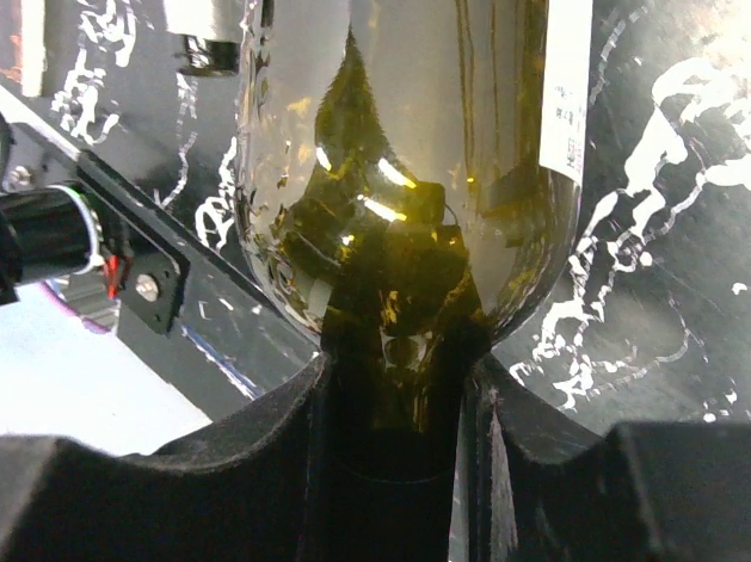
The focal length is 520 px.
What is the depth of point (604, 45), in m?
0.196
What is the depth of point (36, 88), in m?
0.366
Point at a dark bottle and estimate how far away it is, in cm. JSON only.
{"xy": [408, 202], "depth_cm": 9.3}
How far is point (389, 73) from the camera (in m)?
0.090
